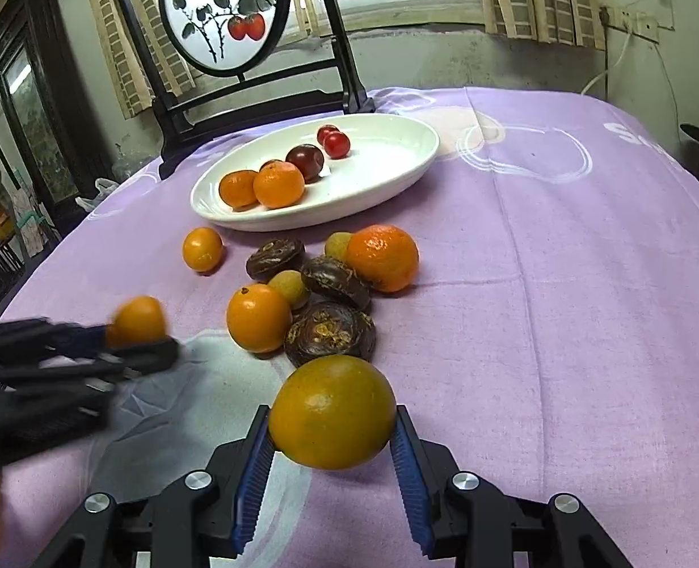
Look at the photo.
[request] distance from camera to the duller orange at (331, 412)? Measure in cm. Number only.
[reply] 9.4
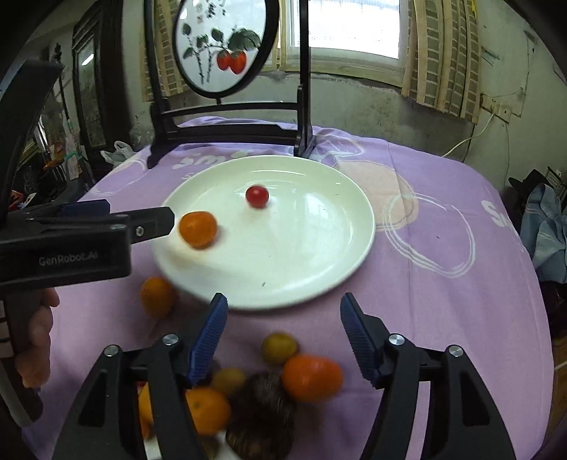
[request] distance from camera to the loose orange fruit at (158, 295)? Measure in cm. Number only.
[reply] 16.8
